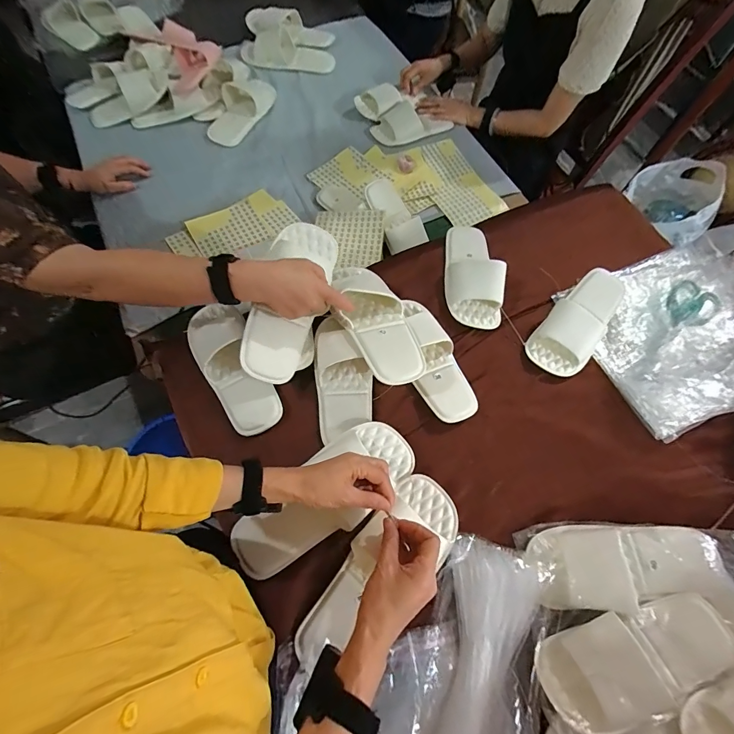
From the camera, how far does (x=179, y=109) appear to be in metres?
0.929

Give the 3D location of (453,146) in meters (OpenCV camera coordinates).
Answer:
(0.231, -0.588, 0.990)

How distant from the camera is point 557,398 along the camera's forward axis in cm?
62.1

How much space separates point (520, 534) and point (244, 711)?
39.3 cm

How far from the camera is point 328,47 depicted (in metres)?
1.088

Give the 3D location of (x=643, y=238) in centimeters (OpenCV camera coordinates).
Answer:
(57.6, -26.7, 77.3)

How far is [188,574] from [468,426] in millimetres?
426

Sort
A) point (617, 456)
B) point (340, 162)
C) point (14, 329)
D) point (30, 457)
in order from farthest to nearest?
point (340, 162) → point (14, 329) → point (617, 456) → point (30, 457)

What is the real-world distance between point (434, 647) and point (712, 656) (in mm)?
317

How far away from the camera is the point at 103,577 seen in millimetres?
261

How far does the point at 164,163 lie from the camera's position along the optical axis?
3.058 feet

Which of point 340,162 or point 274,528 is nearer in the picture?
point 274,528

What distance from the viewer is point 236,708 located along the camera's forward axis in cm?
29.1

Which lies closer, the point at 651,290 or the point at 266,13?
the point at 651,290

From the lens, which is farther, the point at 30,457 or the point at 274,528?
the point at 274,528

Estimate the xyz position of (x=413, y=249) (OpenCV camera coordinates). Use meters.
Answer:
(0.093, -0.235, 0.742)

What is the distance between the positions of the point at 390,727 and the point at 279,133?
1155mm

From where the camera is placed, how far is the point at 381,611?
0.371 meters

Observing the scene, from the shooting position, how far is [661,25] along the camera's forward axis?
986 millimetres

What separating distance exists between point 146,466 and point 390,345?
35.5cm

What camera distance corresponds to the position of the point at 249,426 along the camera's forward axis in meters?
0.556

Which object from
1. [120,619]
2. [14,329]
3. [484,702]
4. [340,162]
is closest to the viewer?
[120,619]

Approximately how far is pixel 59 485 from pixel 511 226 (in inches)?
32.08
